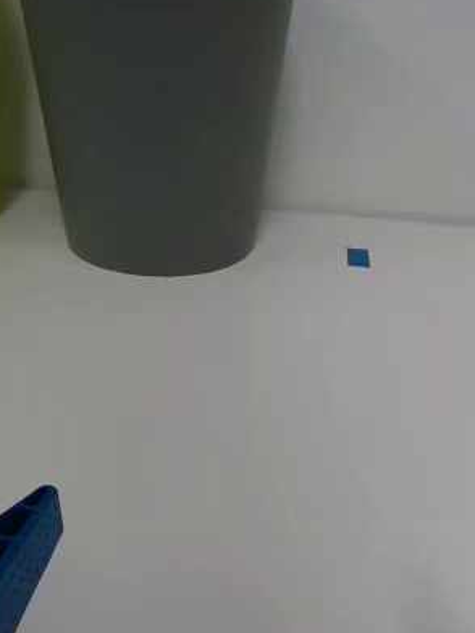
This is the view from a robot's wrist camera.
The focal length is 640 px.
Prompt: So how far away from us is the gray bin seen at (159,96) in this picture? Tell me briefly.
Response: 422 mm.

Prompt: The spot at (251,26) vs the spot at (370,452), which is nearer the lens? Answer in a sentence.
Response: The spot at (370,452) is closer.

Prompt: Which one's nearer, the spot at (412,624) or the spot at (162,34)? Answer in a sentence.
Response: The spot at (412,624) is nearer the lens.

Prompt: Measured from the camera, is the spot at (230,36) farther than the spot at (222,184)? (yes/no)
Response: No

